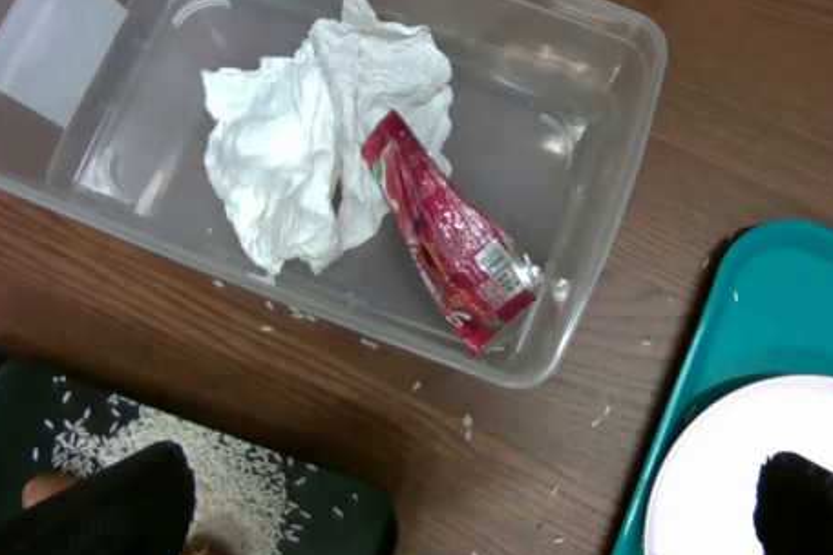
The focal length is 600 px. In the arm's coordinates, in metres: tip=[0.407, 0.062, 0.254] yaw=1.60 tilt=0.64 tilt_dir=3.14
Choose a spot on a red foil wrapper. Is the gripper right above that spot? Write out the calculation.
Red foil wrapper: pixel (481, 280)
Going straight down, the gripper lands at: (463, 405)
Error right in the image ≈ 0.009 m
Error up in the image ≈ 0.072 m
Image right, in the arm's axes = (cos(yaw), sin(yaw)) = (cos(1.60), sin(1.60)) = (-0.029, 1.000)
Image up, in the arm's axes = (-sin(yaw), cos(yaw)) = (-1.000, -0.029)
Move = error right × image right + error up × image up = 0.009 × (-0.029, 1.000) + 0.072 × (-1.000, -0.029) = (-0.072, 0.007) m
Goal = tip + move = (0.407, 0.062) + (-0.072, 0.007) = (0.335, 0.069) m
Length of the move = √((-0.072)² + 0.007²) = 0.072 m
Lined up (within 0.02 m)? 0.072 ≥ 0.02, so no
